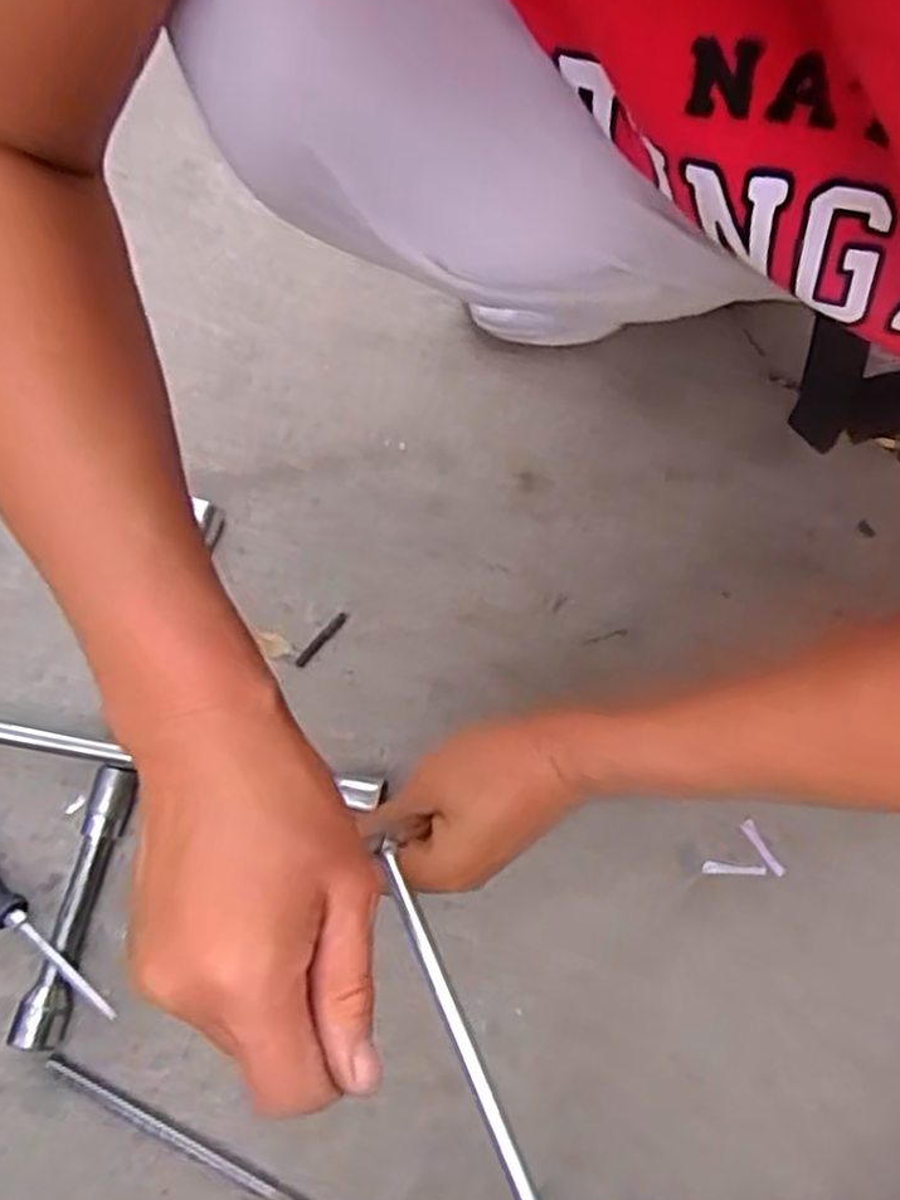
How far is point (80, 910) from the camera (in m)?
0.544
